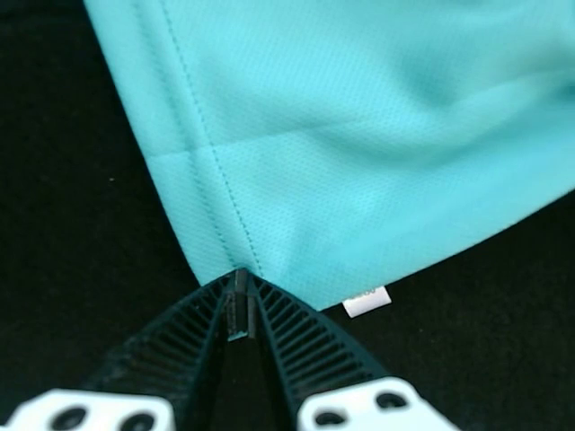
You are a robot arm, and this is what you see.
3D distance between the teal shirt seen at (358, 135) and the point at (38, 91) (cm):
11.3
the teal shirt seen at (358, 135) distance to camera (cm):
13.8
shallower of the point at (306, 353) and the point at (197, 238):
point at (306, 353)
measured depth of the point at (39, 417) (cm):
6.8
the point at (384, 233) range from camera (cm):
14.0
